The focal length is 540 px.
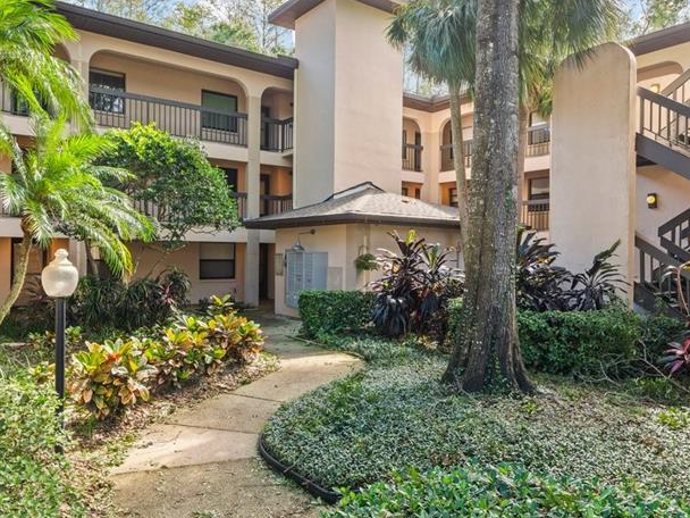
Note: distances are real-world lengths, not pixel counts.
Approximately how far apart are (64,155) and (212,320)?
3414 millimetres

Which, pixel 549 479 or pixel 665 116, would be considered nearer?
pixel 549 479

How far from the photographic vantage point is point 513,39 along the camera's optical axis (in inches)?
259

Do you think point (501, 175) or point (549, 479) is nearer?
point (549, 479)

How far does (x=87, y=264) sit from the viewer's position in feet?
48.6

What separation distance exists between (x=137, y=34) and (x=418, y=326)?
38.0 feet

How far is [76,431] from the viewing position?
19.7 feet

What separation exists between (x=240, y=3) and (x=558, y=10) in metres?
18.3

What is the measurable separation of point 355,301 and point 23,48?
7.48 metres

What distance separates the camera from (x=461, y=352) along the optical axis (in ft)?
22.0

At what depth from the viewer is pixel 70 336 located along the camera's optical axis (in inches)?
352

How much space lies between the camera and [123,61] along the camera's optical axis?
16.8 m

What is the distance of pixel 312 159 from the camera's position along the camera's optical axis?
17.3m

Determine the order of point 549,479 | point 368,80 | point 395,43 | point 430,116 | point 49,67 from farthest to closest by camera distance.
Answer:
point 430,116, point 368,80, point 395,43, point 49,67, point 549,479

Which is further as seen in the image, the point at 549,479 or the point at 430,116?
the point at 430,116

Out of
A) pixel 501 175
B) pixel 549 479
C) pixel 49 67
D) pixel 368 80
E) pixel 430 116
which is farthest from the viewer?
pixel 430 116

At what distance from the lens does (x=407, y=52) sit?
46.7 feet

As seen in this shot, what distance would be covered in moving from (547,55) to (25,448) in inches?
457

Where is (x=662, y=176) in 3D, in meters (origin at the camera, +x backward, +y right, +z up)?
(-12.19, 7.33, 1.90)

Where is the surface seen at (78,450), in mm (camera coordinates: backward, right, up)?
(-5595, -2731, -1965)

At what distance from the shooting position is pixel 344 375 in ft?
26.8

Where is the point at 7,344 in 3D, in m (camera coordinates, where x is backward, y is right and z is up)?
(-10.47, -6.48, -1.64)

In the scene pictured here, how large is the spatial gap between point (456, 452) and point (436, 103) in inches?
730
